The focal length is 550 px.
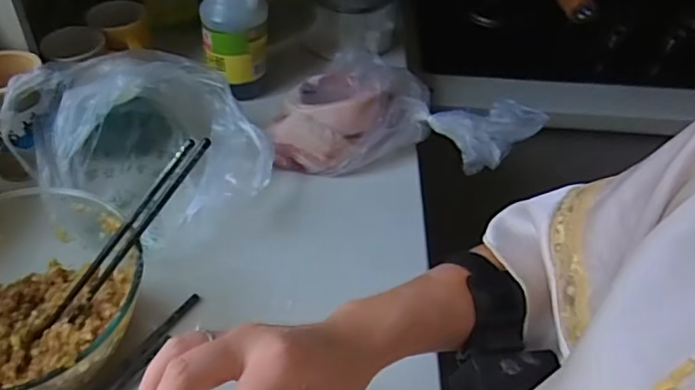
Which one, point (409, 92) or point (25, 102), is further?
point (409, 92)

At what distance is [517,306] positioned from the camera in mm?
384

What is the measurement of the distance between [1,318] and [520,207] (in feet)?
1.449

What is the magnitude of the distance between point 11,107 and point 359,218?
393 mm

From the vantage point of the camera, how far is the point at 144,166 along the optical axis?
24.00 inches

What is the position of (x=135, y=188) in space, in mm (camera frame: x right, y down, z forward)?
(-244, -8, 600)

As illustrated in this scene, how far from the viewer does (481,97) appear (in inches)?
38.39

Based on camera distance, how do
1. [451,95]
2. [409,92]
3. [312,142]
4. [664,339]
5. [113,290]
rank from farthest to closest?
[451,95] → [409,92] → [312,142] → [113,290] → [664,339]

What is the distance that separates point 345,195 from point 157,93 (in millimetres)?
246

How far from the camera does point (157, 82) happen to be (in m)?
0.590

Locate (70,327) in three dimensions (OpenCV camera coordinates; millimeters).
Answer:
(-239, 115, 437)

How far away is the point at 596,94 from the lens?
3.315ft

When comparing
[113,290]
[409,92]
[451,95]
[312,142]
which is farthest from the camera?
[451,95]

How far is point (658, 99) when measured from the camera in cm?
100.1

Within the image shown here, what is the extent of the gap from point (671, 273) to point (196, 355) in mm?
206

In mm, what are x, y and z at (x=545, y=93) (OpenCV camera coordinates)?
(328, -172, 1001)

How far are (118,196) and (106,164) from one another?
0.040 metres

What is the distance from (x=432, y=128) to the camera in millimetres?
689

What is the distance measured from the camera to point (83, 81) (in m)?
0.578

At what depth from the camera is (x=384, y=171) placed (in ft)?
2.190

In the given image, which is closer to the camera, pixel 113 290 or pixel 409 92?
pixel 113 290

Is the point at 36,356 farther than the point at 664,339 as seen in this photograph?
Yes

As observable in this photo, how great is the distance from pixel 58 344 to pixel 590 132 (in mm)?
848
